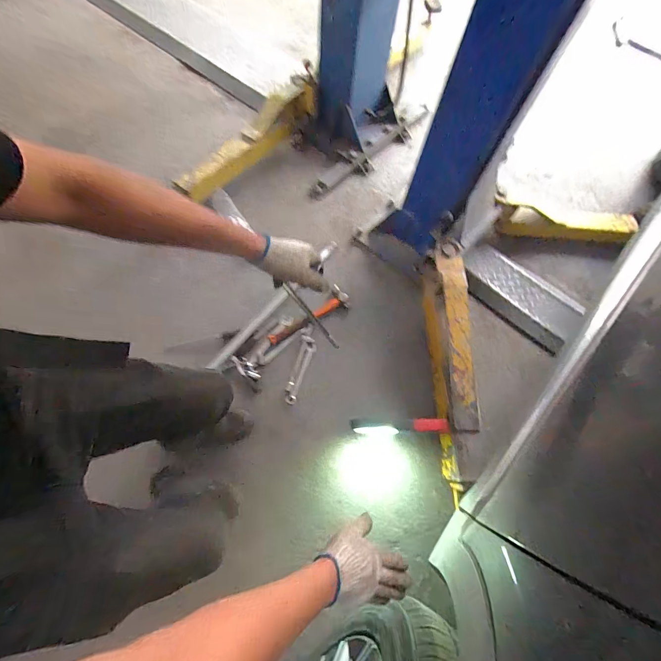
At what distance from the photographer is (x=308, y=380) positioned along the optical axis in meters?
1.120

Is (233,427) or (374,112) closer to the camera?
(233,427)

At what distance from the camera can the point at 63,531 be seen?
452mm

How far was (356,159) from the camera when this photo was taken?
1484mm

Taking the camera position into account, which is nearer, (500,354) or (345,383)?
(345,383)

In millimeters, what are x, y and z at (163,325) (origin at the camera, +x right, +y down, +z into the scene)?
(-560, -17, 1107)

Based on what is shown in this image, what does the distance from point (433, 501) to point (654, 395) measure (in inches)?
24.10

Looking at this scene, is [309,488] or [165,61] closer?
[309,488]

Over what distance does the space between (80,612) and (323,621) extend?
638mm

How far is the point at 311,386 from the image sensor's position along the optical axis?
1111 mm

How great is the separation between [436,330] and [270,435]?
63.8 cm

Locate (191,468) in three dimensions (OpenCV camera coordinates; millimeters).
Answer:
(-392, 388, 943)

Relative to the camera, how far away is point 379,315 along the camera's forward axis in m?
1.195

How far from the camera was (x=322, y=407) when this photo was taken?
1078mm

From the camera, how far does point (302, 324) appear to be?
118.1 centimetres

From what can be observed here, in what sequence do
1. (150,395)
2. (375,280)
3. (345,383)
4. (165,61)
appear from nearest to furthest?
(150,395), (345,383), (375,280), (165,61)

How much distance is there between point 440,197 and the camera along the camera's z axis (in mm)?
1110

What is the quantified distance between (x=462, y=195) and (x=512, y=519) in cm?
90.0

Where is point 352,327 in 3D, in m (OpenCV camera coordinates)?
(0.079, -0.011, 1.194)

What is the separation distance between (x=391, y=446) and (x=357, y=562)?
572mm

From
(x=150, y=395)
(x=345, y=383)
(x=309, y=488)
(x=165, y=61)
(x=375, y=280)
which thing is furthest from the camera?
(x=165, y=61)

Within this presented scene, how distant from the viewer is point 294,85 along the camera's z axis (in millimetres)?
1441

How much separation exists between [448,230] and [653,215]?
0.603 metres
